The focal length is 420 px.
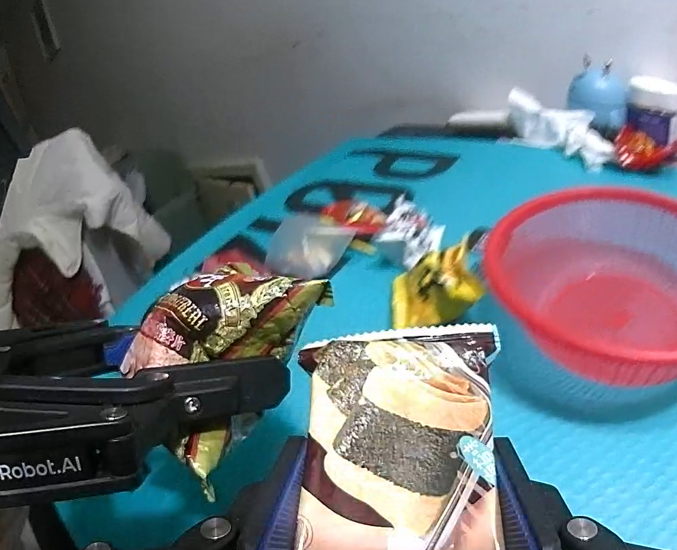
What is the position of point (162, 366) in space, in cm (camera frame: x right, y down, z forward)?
(-5.5, 2.6, 12.0)

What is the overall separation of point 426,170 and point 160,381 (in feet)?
1.482

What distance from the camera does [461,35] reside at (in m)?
0.558

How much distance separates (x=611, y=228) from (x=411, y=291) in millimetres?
166

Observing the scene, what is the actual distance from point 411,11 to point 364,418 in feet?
2.214

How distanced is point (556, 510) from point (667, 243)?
0.893 ft

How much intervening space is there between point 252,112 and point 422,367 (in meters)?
0.979

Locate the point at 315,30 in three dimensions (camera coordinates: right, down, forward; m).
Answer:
(-0.060, -0.475, 0.716)

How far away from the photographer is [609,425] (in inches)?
7.18

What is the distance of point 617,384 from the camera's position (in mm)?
184

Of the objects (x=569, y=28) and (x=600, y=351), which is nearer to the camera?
(x=600, y=351)

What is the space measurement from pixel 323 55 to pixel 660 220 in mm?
685

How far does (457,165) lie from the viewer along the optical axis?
49.1 centimetres

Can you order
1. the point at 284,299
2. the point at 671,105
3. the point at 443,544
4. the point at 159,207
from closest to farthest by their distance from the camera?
the point at 443,544 → the point at 284,299 → the point at 671,105 → the point at 159,207

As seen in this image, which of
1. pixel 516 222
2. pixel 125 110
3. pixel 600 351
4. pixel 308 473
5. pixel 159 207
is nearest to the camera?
pixel 308 473

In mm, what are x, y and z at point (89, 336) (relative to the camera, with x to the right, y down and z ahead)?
(-106, 21, 153)

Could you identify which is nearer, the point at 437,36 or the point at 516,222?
the point at 516,222

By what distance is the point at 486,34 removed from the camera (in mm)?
531

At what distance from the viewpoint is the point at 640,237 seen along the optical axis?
0.261 metres

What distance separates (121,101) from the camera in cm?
136.4

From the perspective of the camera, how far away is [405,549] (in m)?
0.079

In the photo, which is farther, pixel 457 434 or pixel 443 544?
pixel 457 434

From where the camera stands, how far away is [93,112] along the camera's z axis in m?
1.596
